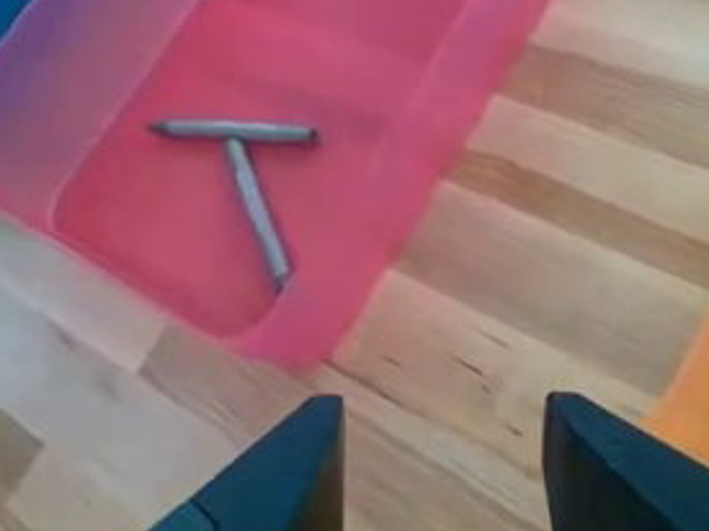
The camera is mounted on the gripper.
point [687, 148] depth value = 31.8 centimeters
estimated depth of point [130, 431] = 33.9 centimeters
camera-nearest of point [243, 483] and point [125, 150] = Point [243, 483]
